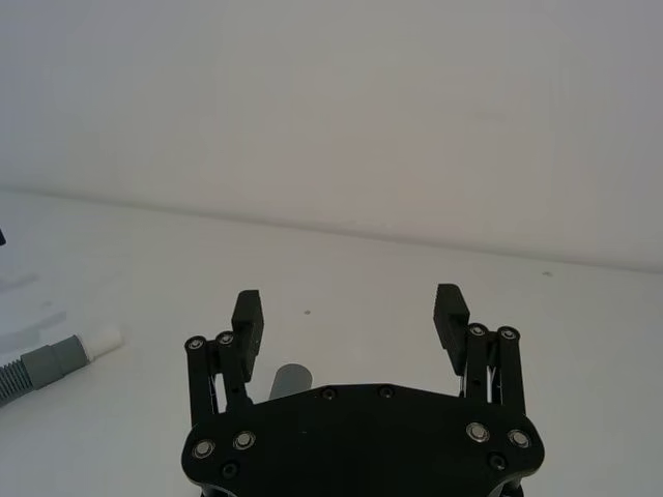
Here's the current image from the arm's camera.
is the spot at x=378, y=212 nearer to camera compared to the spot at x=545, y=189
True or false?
false
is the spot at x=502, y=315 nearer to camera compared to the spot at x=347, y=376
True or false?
false
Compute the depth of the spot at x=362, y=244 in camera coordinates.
0.483 m.
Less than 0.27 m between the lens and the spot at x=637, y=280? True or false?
false
